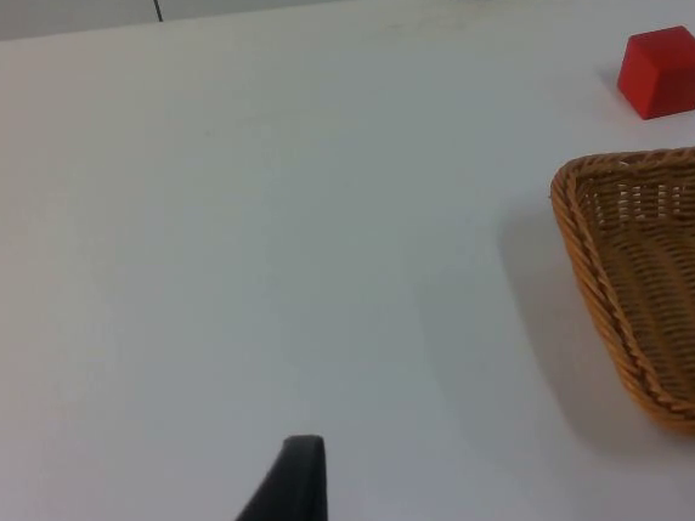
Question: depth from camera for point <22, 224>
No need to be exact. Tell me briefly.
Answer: The distance from the camera to point <22, 224> is 22 inches.

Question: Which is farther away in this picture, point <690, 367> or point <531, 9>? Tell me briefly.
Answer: Ranking point <690, 367> and point <531, 9> by depth, the farther comes out as point <531, 9>.

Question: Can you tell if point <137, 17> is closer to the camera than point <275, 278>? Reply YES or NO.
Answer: NO

